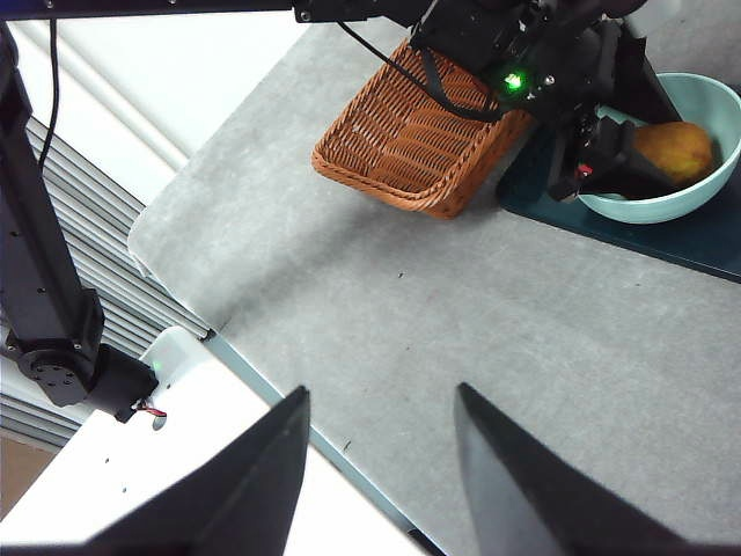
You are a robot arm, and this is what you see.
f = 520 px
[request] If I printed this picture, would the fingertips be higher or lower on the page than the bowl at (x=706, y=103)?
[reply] Lower.
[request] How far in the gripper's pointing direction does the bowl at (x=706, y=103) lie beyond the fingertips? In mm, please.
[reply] Around 282 millimetres.
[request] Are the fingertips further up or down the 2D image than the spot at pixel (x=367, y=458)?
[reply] Up.
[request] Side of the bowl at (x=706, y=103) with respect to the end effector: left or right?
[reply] Right.
